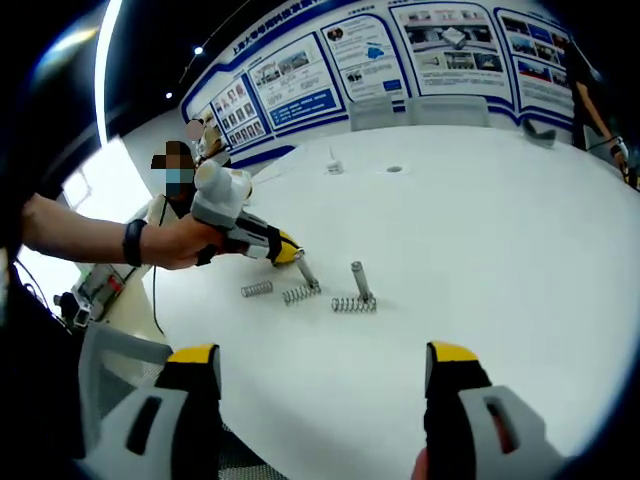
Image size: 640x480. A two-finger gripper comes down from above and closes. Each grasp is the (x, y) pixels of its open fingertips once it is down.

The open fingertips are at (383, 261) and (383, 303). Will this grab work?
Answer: No

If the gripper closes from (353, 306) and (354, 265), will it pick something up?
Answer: Yes

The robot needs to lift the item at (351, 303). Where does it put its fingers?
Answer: [[341, 290], [384, 283]]

